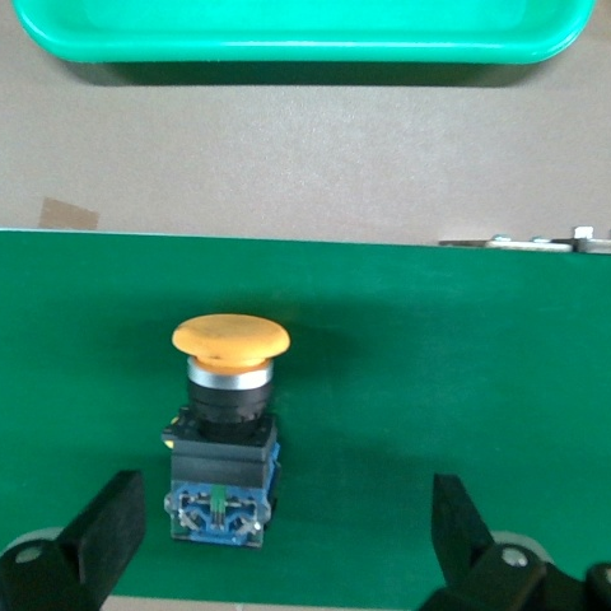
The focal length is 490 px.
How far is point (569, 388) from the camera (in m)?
0.186
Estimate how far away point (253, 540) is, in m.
0.164
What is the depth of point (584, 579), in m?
0.100
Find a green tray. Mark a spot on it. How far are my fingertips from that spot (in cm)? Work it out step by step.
Where the fingertips would meet: at (292, 486), depth ≈ 16.4 cm
Green tray: at (80, 31), depth ≈ 22.1 cm
Ahead = object depth - fingertip depth = 22.1 - 16.4 = 5.7 cm
Right of the fingertips ≈ -10.0 cm
Down from the fingertips ≈ -18.5 cm
Distance = √(ahead² + right² + down²) = √(5.7² + (-10.0)² + (-18.5)²) = 21.8 cm
